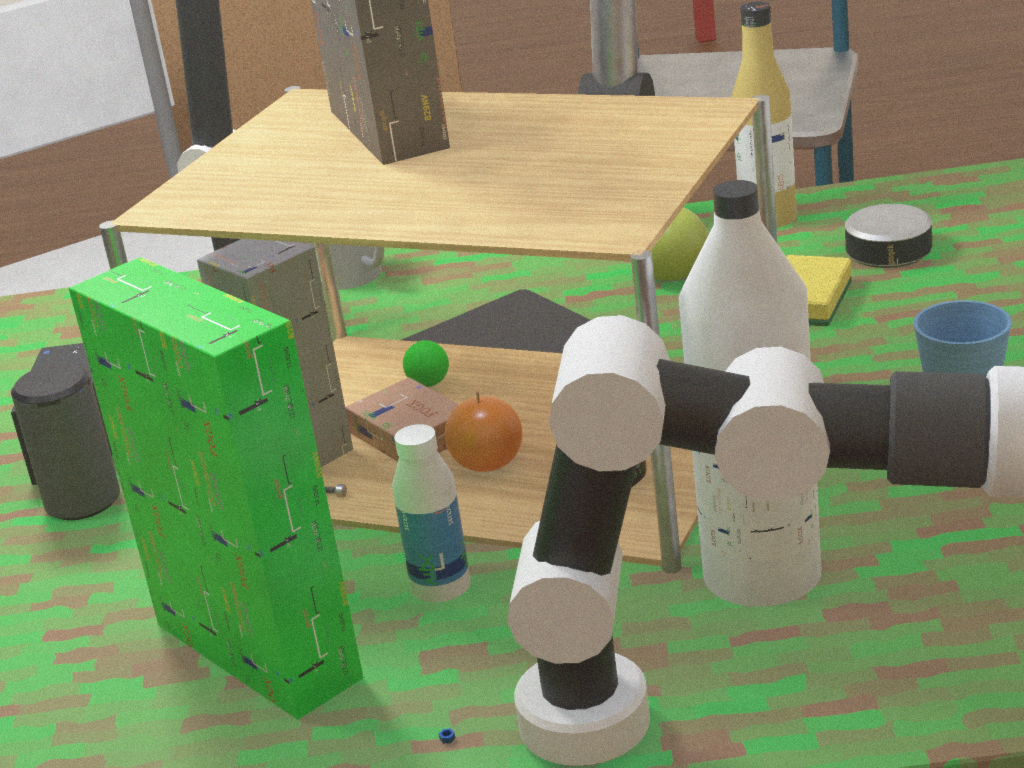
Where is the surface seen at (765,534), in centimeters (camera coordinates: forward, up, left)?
(128.4, -10.7, -18.1)

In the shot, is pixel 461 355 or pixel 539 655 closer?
pixel 539 655

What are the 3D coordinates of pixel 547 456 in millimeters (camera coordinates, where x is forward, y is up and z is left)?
(1528, -61, -30)

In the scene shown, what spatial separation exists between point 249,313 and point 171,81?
1.994 meters

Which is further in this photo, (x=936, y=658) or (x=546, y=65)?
(x=546, y=65)

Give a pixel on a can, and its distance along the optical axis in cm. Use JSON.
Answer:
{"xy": [888, 235], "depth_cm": 175.9}

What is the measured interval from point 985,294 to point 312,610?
780 mm

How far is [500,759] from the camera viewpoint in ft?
3.939

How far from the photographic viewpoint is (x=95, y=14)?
2724mm

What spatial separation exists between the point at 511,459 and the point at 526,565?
1.193 ft

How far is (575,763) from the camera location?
3.869ft

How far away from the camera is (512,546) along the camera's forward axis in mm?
1422

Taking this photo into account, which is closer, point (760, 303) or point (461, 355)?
point (760, 303)

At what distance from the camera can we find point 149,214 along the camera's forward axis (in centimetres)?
142.9

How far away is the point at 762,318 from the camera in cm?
120.4

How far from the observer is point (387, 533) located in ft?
4.801

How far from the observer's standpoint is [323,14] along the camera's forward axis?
151.1 cm

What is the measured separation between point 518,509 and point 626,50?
23.45 inches
